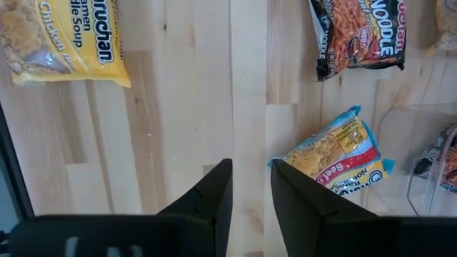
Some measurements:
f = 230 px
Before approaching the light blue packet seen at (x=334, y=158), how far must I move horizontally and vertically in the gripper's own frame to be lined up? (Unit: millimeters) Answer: You'd move 115 millimeters to the right and 77 millimeters down.
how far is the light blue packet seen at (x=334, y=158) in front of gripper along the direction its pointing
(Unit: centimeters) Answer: About 15.6 centimeters, forward only.
